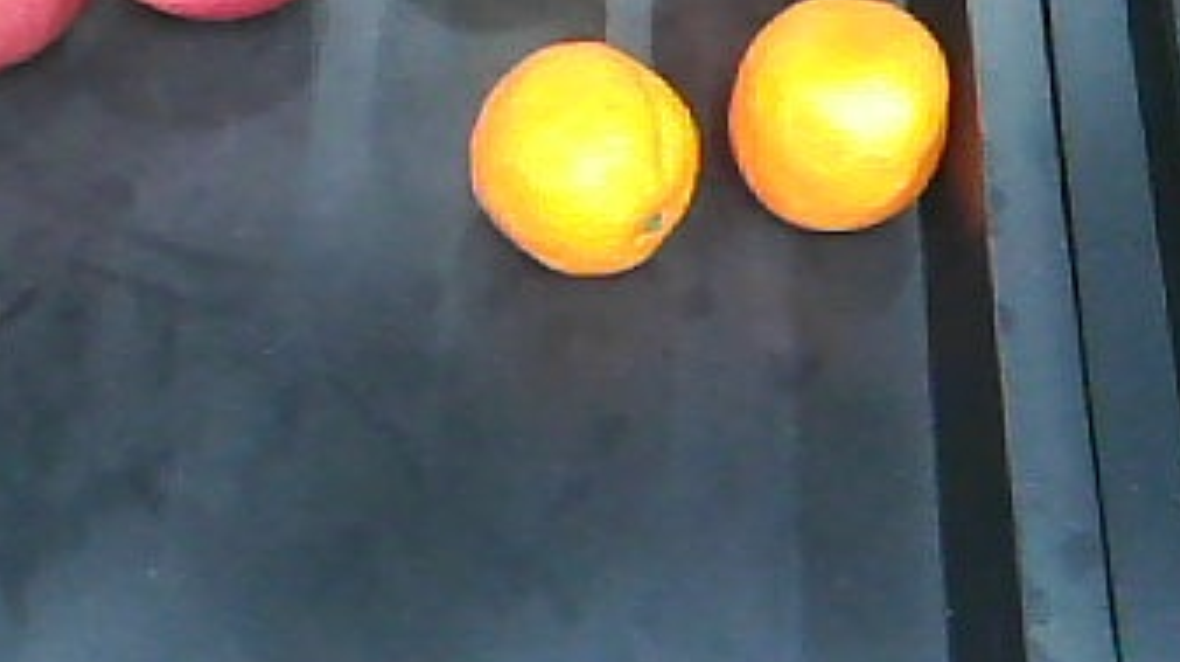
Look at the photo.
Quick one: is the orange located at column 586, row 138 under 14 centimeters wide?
yes
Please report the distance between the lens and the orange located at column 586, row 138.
54.5 centimeters
